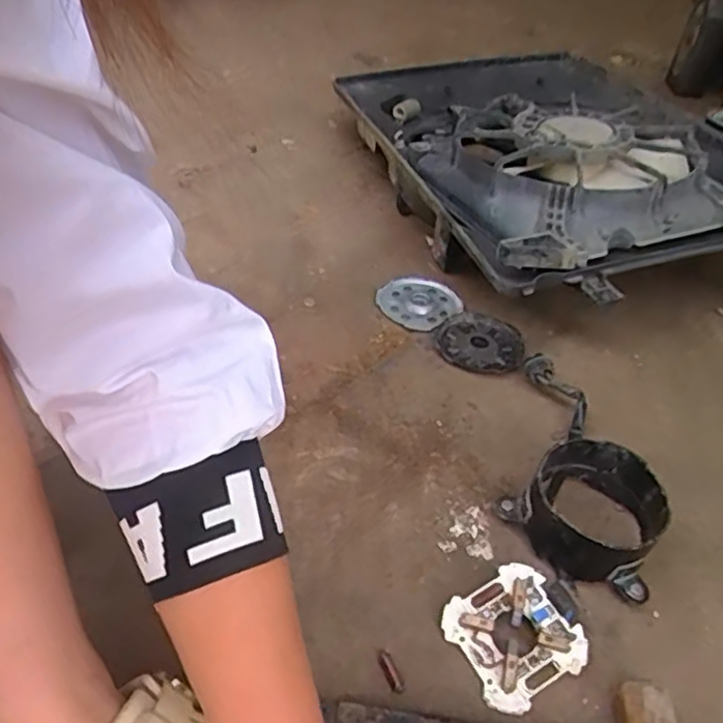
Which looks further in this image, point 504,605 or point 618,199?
point 618,199

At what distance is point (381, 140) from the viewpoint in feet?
3.324

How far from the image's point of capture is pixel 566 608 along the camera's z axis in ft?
1.696

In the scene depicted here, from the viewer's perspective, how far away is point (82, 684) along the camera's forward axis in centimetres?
34.7

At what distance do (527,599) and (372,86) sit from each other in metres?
0.976

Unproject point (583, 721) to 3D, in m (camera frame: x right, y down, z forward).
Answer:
(0.160, 0.260, 0.478)

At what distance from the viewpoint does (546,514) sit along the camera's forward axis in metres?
0.554

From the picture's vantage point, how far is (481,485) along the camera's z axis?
25.10 inches

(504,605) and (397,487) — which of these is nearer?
(504,605)

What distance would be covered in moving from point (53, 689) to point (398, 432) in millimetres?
410

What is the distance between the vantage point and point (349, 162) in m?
1.152

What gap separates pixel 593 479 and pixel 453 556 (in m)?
0.163

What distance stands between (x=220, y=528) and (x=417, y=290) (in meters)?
0.624

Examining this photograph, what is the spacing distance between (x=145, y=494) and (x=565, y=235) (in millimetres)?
651

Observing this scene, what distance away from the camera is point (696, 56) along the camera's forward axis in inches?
70.57

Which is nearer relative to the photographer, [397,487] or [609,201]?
[397,487]

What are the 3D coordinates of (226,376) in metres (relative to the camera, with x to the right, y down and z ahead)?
(-0.060, 0.007, 0.296)

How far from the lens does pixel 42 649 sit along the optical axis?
32.9 cm

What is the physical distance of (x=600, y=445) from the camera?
0.607 m

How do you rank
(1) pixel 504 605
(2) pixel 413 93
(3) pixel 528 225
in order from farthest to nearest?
(2) pixel 413 93
(3) pixel 528 225
(1) pixel 504 605

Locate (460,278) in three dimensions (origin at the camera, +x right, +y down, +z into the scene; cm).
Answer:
(13.5, -11.4, 90.5)

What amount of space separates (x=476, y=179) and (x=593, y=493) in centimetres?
46.1

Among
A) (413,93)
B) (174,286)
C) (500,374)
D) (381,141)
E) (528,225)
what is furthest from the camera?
(413,93)
